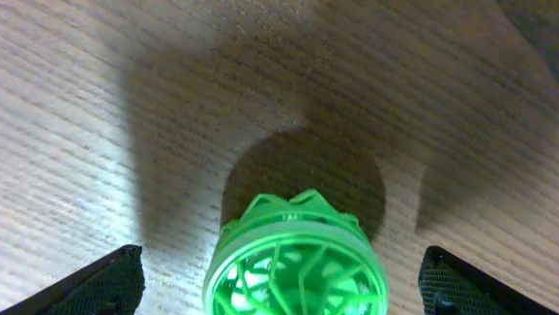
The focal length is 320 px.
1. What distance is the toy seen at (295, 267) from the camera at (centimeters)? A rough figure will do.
8 cm.
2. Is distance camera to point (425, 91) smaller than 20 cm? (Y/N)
Y.
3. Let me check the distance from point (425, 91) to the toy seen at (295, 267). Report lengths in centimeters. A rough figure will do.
6 cm.
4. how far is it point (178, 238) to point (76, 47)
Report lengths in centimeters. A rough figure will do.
6 cm.
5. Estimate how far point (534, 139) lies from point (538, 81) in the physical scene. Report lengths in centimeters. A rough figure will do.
2 cm.
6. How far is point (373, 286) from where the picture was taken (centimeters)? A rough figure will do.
8 cm.
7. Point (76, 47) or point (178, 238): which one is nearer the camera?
Point (76, 47).
